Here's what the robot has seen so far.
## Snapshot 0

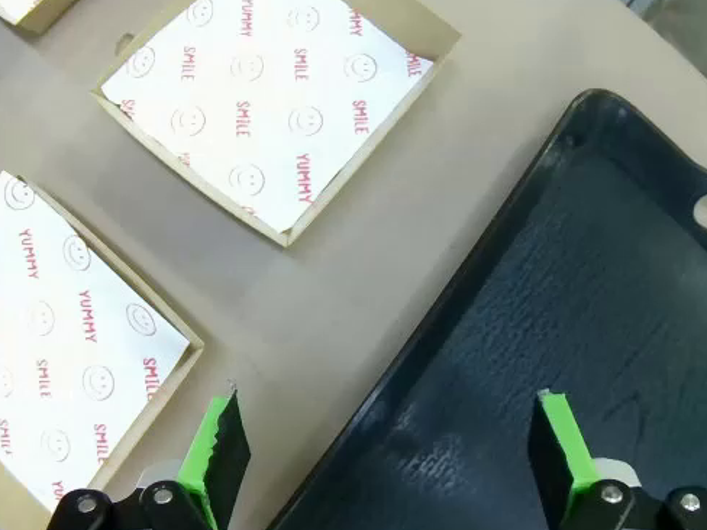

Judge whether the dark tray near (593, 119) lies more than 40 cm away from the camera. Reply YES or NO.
NO

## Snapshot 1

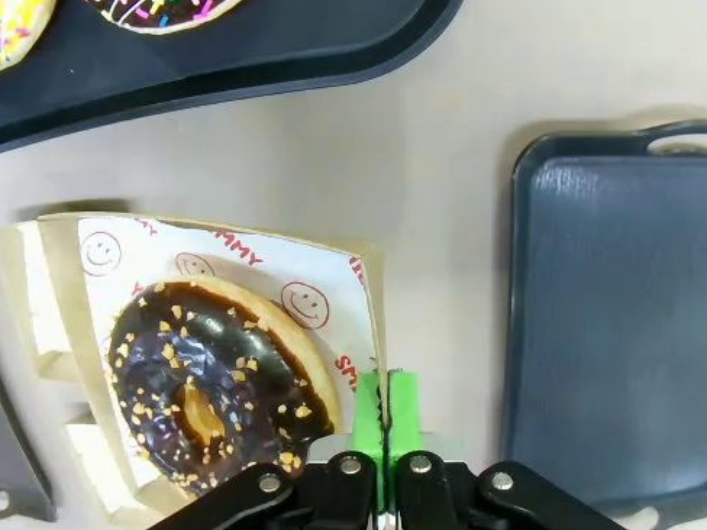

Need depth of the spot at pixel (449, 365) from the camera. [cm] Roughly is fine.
around 40 cm

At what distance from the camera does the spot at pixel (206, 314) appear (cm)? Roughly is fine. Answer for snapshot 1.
around 13 cm

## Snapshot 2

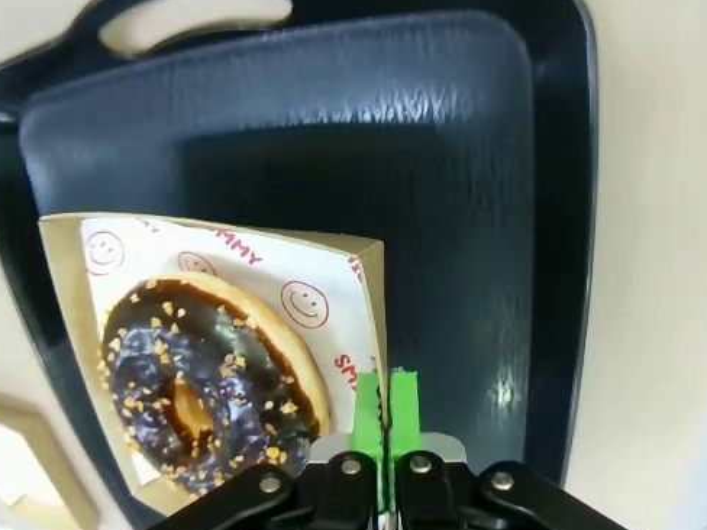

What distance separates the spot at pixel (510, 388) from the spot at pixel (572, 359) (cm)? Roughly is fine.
around 5 cm

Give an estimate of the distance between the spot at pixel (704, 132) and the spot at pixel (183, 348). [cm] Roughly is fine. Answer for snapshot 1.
around 34 cm

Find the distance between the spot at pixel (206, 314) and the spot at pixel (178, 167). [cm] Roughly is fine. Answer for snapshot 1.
around 25 cm

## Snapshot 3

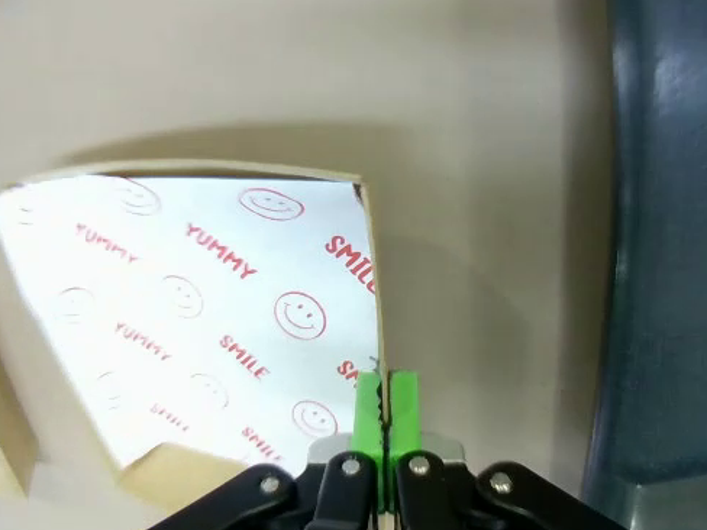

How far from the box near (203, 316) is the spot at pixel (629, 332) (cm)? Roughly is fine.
around 14 cm

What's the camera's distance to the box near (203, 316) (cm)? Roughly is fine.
around 17 cm

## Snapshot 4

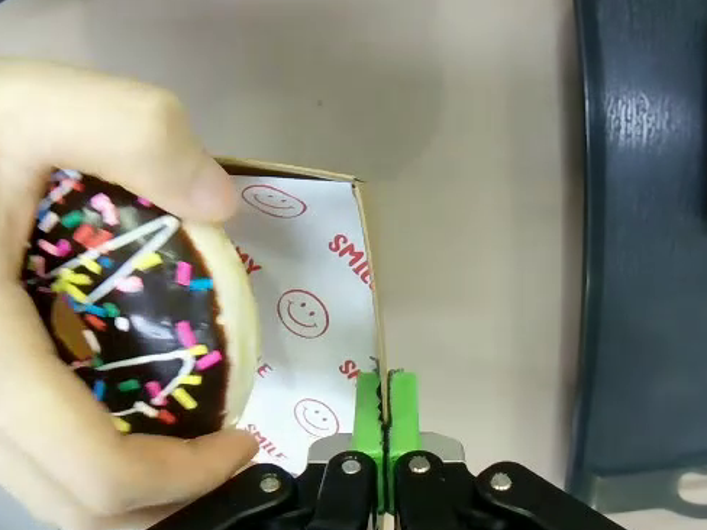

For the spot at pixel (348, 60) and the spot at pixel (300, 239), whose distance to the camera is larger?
the spot at pixel (348, 60)

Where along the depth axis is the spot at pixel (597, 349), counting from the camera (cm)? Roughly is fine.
around 31 cm

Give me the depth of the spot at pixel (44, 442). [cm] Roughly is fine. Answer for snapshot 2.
around 34 cm

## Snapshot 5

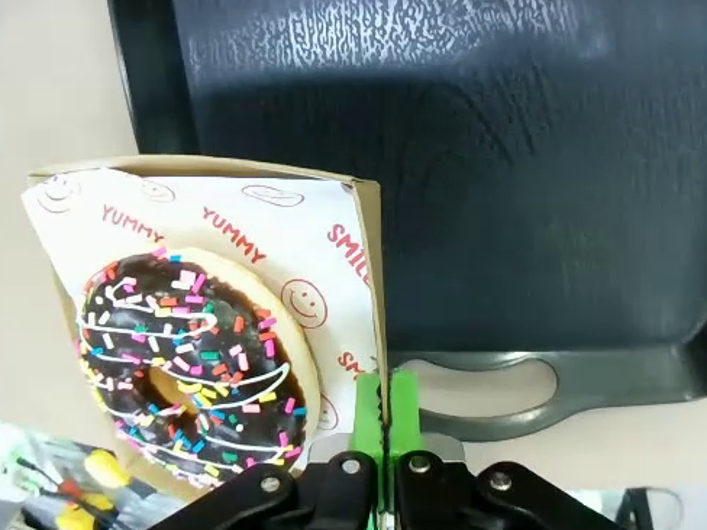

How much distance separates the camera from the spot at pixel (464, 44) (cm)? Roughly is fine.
around 19 cm

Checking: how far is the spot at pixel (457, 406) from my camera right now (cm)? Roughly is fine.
around 26 cm

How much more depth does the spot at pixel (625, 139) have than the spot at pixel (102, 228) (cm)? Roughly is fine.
around 5 cm

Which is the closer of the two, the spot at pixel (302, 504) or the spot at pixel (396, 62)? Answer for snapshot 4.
the spot at pixel (302, 504)

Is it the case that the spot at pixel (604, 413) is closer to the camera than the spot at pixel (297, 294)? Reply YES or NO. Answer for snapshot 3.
NO

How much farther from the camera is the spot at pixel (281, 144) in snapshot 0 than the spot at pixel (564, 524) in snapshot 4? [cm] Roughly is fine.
18 cm

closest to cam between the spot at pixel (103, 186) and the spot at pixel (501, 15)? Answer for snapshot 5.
the spot at pixel (103, 186)

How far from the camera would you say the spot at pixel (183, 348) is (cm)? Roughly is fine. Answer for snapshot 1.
around 14 cm

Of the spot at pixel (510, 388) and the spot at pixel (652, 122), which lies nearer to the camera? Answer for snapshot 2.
the spot at pixel (652, 122)

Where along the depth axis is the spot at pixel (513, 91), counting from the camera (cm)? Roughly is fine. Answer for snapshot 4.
around 27 cm

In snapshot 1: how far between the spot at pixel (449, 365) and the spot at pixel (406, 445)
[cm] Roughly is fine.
around 30 cm

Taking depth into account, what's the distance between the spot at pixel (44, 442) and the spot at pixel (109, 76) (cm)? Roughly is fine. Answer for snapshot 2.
around 29 cm

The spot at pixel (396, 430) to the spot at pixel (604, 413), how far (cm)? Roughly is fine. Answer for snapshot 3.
around 11 cm

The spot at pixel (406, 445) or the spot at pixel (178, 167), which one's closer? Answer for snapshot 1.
the spot at pixel (406, 445)

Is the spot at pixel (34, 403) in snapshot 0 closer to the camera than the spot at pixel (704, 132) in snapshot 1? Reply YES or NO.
YES

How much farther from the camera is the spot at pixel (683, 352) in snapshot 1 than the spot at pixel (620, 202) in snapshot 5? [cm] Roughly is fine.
17 cm

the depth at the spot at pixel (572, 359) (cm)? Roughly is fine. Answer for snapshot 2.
around 19 cm

